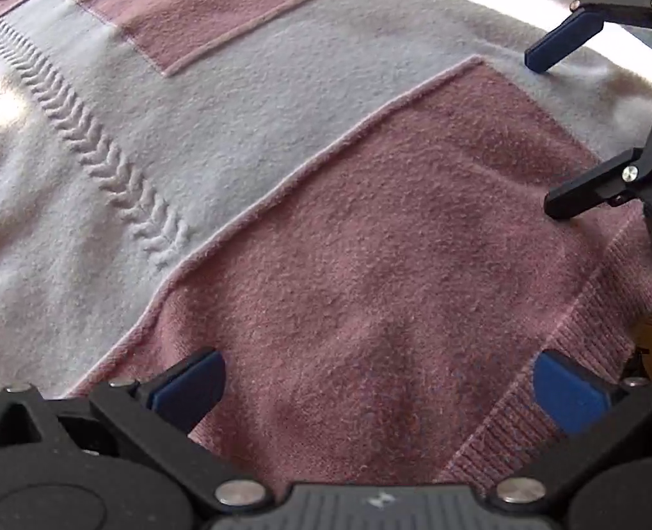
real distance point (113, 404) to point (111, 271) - 11.4 cm
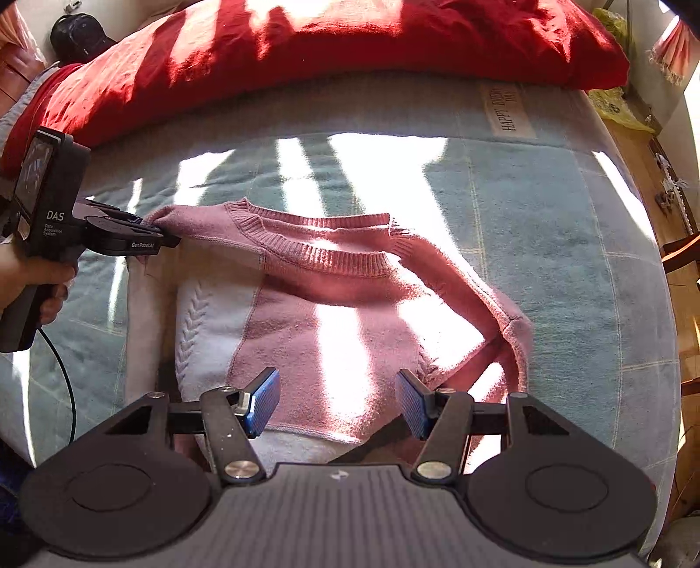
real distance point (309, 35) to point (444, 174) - 34.4 cm
